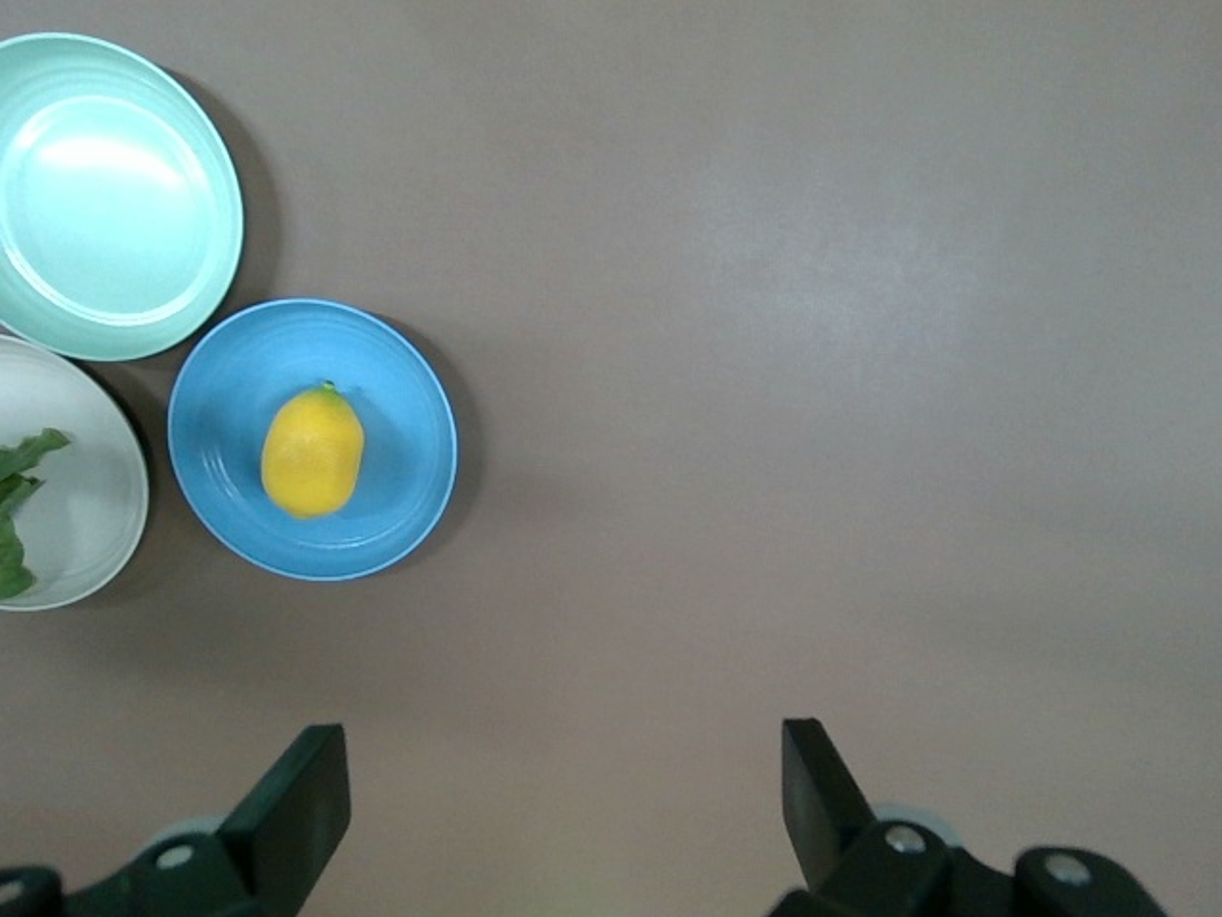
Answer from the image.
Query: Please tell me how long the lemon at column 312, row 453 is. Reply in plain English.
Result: About 8.6 centimetres, I think.
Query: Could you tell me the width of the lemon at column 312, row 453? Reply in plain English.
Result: Close to 6.1 centimetres.
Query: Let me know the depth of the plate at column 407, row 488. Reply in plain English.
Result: Depth: 52.7 centimetres.
